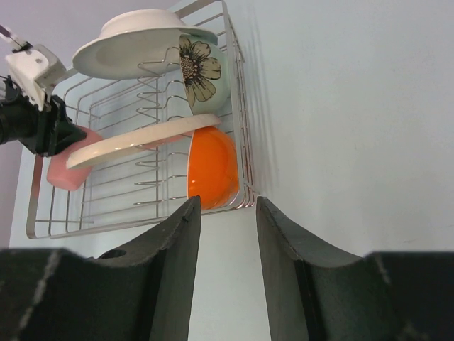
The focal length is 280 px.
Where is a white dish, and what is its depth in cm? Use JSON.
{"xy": [136, 141], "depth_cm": 27.2}
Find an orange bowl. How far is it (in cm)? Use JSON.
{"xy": [211, 163], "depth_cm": 30.4}
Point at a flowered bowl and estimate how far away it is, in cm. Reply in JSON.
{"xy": [202, 60], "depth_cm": 34.1}
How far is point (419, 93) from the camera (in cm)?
33.1
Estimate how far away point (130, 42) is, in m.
0.379
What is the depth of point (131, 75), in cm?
46.3
